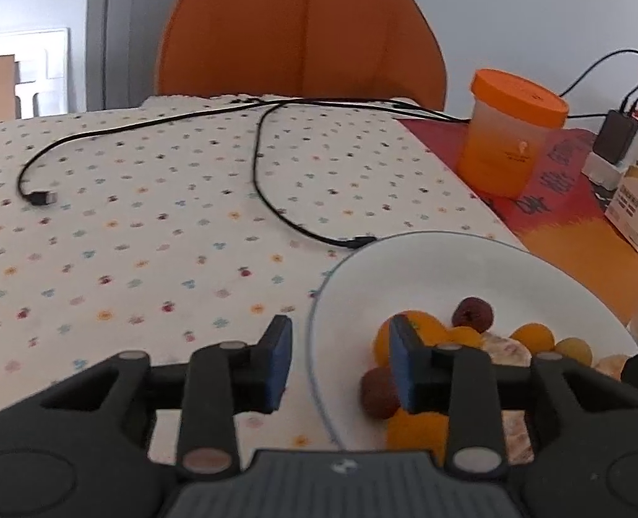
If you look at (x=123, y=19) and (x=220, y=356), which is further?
(x=123, y=19)

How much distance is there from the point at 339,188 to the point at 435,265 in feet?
0.433

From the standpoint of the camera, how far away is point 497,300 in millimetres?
286

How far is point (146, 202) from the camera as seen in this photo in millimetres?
326

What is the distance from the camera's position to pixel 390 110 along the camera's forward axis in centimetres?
55.4

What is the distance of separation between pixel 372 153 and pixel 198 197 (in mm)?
190

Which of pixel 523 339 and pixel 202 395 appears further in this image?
pixel 523 339

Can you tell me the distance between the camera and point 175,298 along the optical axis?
26.2cm

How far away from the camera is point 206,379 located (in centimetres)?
8.7

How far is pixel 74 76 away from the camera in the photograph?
139.3 centimetres

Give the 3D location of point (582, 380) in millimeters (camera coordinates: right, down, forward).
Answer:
(54, 27, 82)

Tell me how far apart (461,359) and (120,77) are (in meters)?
1.703

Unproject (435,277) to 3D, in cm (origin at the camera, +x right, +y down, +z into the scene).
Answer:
(7.3, 1.2, 28.5)

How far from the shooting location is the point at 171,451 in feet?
0.622

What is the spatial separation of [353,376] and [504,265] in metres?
0.140

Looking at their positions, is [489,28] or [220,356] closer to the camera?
[220,356]

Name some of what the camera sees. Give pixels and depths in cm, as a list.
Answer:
- white plate (410, 274): 27.8 cm
- orange chair (299, 39): 67.9 cm
- red date (472, 312): 25.9 cm

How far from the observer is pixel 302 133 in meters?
0.452
